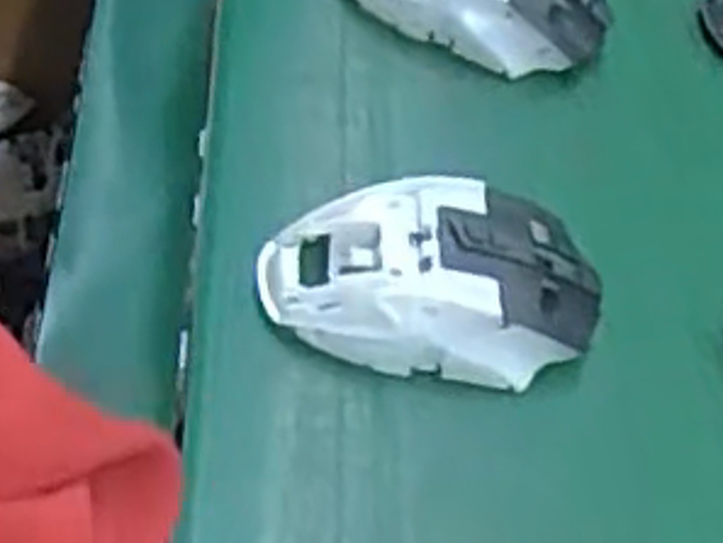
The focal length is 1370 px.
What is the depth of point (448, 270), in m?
0.456
